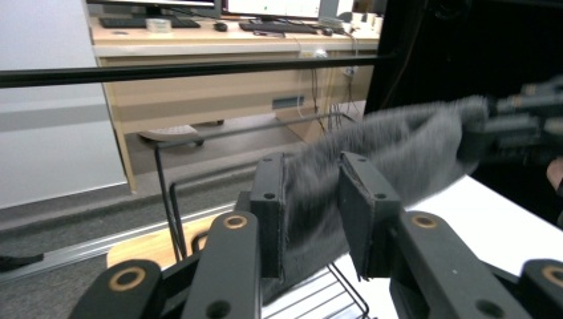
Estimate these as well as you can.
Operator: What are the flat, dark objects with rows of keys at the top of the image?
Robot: They are computer keyboards.
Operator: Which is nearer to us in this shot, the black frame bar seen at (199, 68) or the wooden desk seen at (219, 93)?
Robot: It's the black frame bar.
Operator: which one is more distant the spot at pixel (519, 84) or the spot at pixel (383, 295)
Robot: That would be the spot at pixel (519, 84).
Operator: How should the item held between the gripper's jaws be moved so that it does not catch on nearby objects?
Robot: It should be lifted slowly and kept clear of the black metal bars so that it does not snag.
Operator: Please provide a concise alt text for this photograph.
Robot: A wrist-camera view shows a black gripper holding grey fabric near a wire rack, with a computer workstation in the background.
